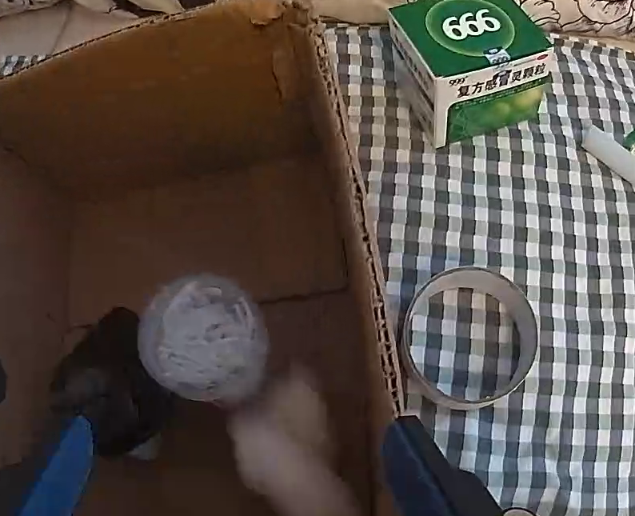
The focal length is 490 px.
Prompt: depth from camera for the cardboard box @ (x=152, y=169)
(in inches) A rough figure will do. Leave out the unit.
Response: 13

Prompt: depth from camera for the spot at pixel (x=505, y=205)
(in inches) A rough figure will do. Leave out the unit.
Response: 12

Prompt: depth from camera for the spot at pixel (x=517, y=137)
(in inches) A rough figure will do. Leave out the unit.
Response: 13

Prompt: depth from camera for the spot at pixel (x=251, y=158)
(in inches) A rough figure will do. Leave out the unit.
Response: 13

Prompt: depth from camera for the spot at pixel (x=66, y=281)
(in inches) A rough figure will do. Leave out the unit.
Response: 12

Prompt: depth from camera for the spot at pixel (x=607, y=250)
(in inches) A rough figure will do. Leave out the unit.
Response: 12

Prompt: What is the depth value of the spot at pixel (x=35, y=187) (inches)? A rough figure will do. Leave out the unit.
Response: 12

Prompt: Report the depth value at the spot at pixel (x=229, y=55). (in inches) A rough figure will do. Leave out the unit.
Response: 10

